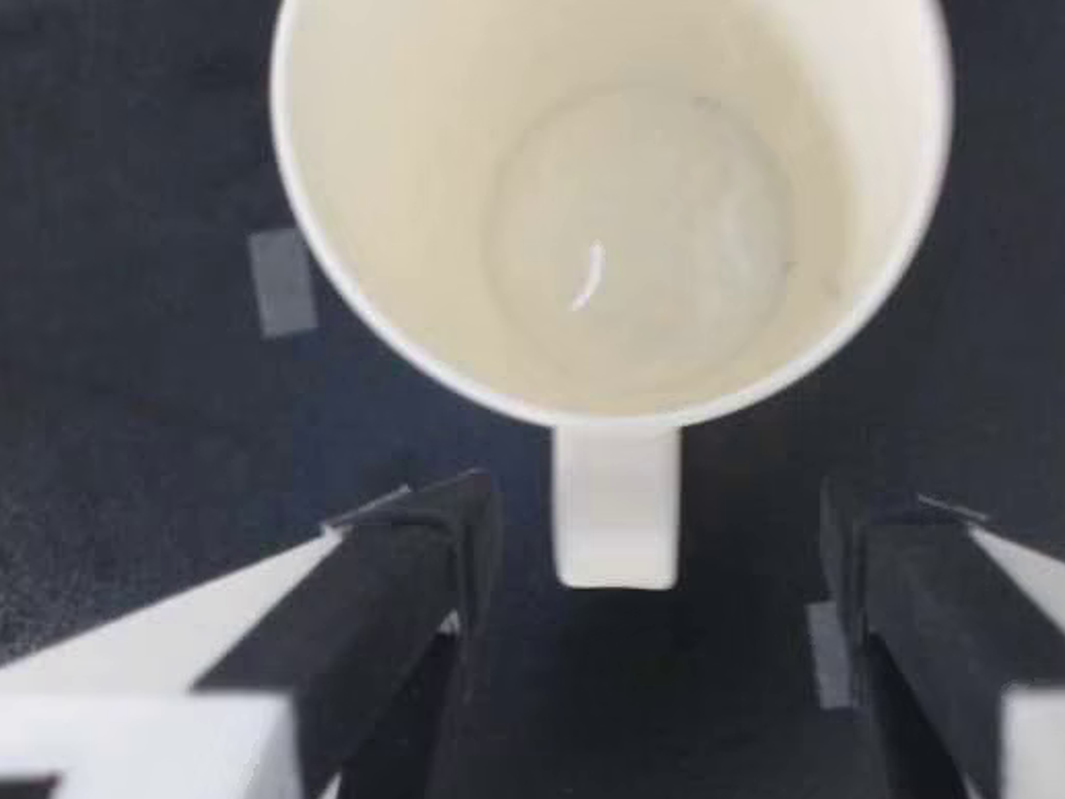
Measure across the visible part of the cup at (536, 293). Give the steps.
Actual size ~ 6.2 cm
Endpoints: (340, 293), (888, 293)
Size in the image = 888 - 340 = 548 px
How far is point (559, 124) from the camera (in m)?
0.235
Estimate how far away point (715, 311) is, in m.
0.235
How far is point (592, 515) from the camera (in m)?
0.165
